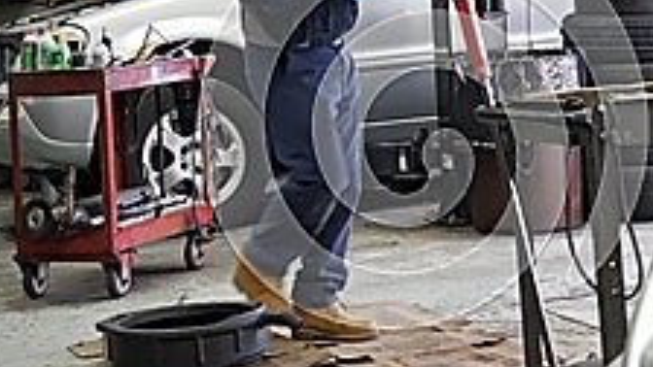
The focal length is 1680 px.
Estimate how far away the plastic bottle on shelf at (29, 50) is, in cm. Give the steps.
Edges: (28, 33), (28, 72)
Physical size ≈ 13.4 cm
Size in the image = 72 − 33 = 39 px
Depth = focal length × physical size ÷ size in the image = 1680 × 13.4 ÷ 39 = 577.2 cm
